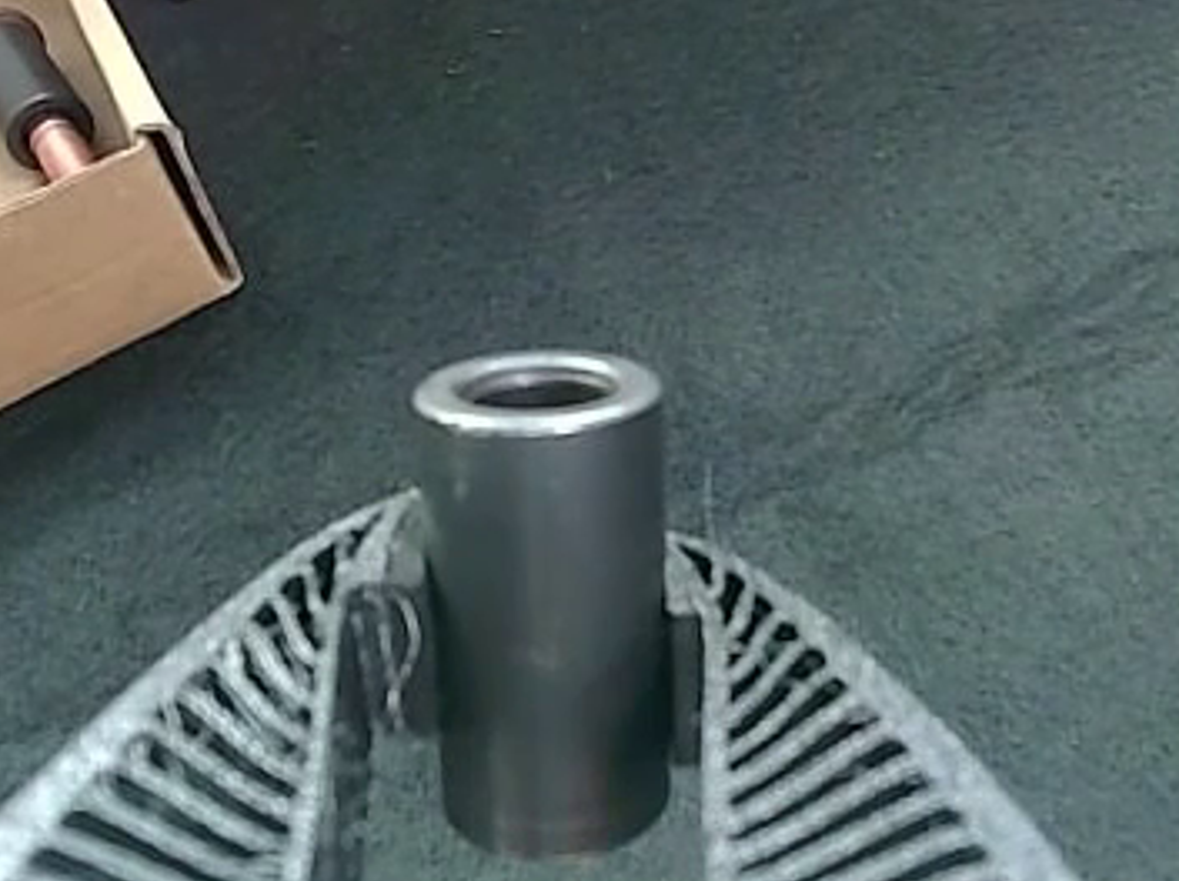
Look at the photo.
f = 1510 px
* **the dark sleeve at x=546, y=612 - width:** 2 cm
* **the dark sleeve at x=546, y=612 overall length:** 4 cm
